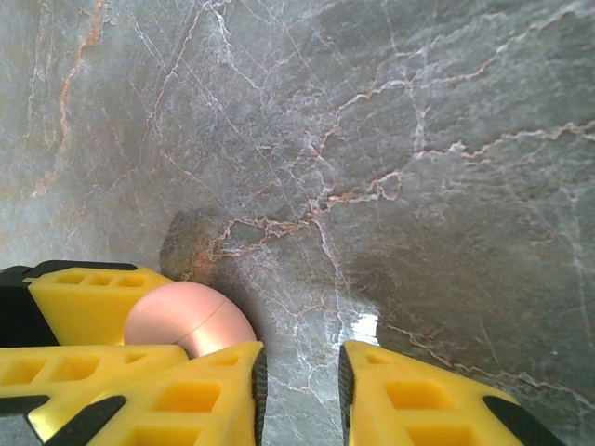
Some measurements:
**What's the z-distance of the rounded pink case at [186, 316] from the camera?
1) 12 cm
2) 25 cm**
1

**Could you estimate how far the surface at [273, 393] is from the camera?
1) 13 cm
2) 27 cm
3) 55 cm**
1

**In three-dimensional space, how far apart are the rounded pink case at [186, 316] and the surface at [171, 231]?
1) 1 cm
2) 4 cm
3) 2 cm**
2

